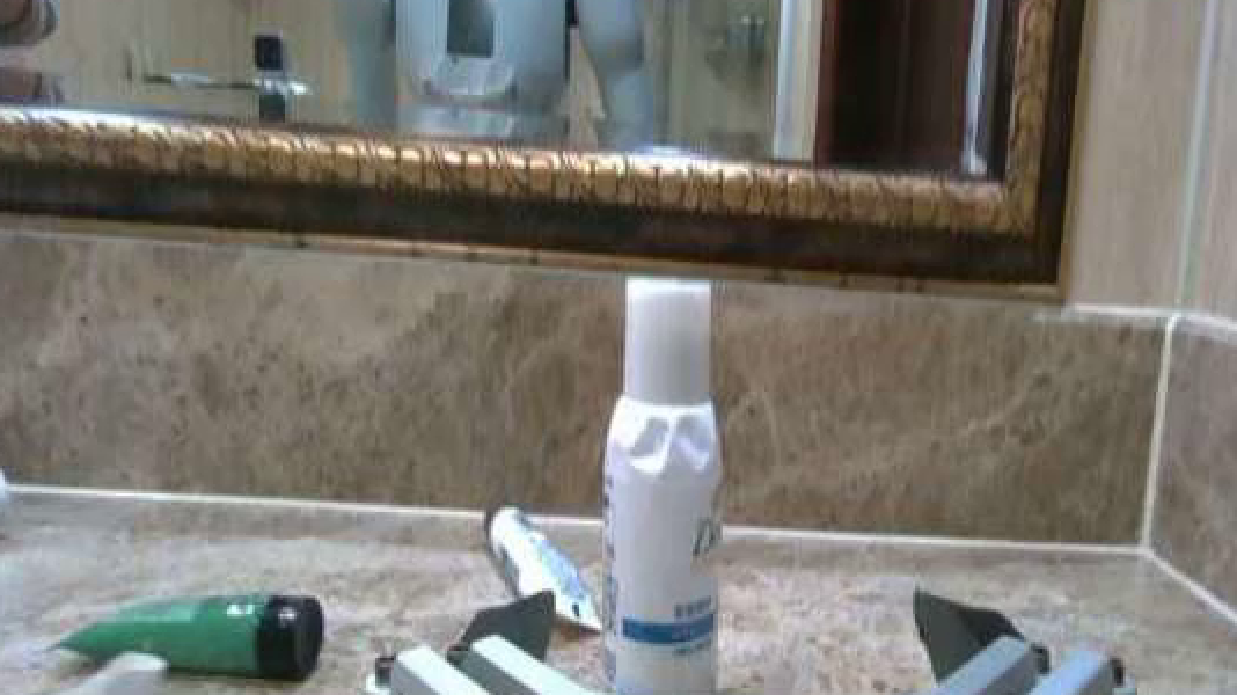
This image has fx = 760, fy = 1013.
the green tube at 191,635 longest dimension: 105 millimeters
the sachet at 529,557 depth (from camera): 392 millimeters
